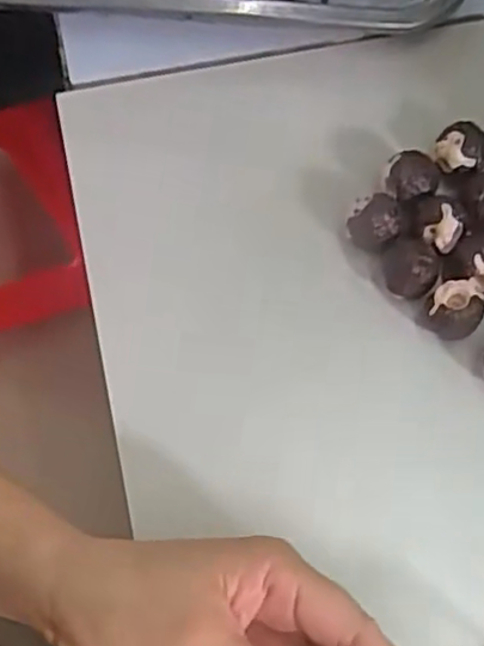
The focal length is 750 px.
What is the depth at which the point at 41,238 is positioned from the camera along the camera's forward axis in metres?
1.375

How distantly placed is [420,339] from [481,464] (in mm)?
62

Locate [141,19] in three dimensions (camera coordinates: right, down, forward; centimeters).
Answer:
(-4.6, -14.0, 38.4)

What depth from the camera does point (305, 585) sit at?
0.242m

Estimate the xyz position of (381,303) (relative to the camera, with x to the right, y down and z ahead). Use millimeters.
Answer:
(64, -8, 341)

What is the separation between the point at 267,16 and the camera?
1.248 feet

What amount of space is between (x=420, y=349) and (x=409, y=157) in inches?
3.38

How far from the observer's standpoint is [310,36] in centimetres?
38.9

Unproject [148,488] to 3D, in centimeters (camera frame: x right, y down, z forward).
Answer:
(-3.9, 7.1, 31.6)

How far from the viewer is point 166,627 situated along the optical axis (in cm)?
22.6

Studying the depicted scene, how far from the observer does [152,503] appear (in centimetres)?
31.4

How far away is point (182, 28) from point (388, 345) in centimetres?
18.1

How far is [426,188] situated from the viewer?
0.339 meters

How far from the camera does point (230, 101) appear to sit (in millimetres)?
393

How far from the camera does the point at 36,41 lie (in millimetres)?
607

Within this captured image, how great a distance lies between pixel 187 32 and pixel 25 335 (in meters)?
0.781
